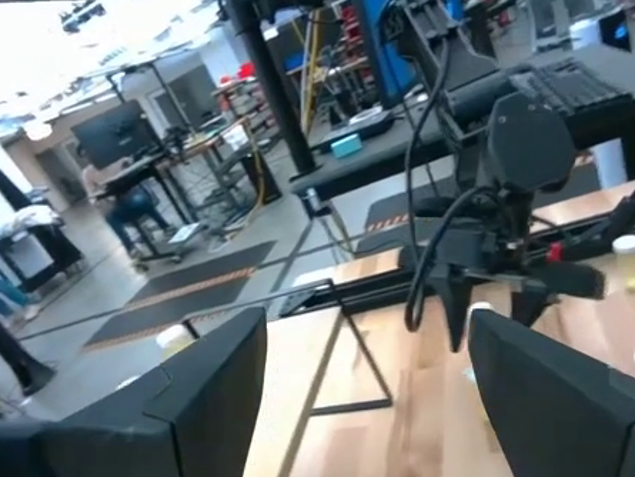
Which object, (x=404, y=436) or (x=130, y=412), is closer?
(x=130, y=412)

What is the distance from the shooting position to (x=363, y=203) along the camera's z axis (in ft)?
11.568

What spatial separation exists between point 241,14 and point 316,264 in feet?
6.911

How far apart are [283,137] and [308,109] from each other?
0.128 m

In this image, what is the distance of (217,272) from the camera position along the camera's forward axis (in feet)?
11.769

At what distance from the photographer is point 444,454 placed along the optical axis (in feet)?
1.452

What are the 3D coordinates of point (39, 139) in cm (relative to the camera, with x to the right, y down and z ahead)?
(-288.1, -102.6, 484.3)

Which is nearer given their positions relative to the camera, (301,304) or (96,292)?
(301,304)

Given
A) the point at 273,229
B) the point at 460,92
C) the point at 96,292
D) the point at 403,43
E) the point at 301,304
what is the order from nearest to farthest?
the point at 460,92 < the point at 403,43 < the point at 301,304 < the point at 273,229 < the point at 96,292

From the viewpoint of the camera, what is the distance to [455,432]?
45.9 centimetres

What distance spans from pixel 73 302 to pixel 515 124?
506.9 centimetres

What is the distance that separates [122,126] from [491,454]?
4.162m

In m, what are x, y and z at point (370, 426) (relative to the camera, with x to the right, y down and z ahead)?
(0.060, 0.212, 0.517)

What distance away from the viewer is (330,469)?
0.490m

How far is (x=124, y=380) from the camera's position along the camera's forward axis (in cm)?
279.2

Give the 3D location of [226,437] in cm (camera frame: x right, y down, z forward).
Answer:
(-1.5, 3.4, 7.7)

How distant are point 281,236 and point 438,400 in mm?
3164

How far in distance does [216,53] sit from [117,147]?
1542mm

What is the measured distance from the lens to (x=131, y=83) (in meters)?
4.740

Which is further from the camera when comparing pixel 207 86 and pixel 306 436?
pixel 207 86

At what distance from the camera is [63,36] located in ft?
14.811

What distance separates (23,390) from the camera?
325.2 centimetres

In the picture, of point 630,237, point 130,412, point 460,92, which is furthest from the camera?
point 630,237
